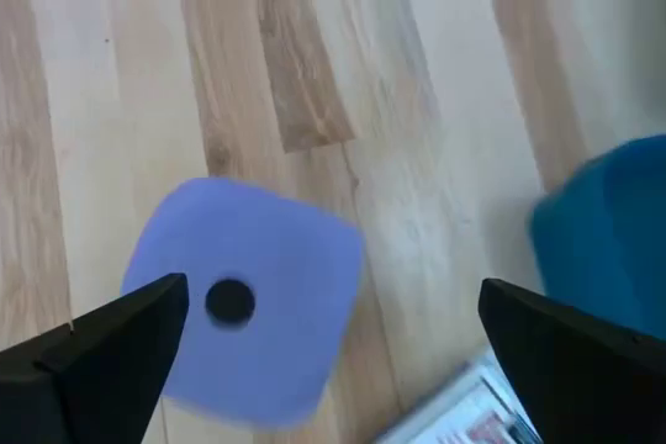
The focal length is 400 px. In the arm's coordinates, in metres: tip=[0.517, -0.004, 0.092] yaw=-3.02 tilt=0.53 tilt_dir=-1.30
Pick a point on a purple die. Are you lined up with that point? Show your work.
Purple die: at (232, 234)
Spot straight below the gripper: (335, 291)
Error right in the image ~ -0.035 m
Error up in the image ~ 0.018 m
Image right, in the arm's axes = (cos(yaw), sin(yaw)) = (cos(-3.02), sin(-3.02)) = (-0.993, -0.121)
Image up, in the arm's axes = (-sin(yaw), cos(yaw)) = (0.121, -0.993)
Move = error right * image right + error up * image up = -0.035 * (-0.993, -0.121) + 0.018 * (0.121, -0.993) = (0.037, -0.014) m
Target = tip + move = (0.517, -0.004) + (0.037, -0.014) = (0.554, -0.018) m
Distance to move = sqrt(0.037**2 + (-0.014)**2) = 0.040 m
Lined up (within 0.02 m)? 0.040 >= 0.02, so no
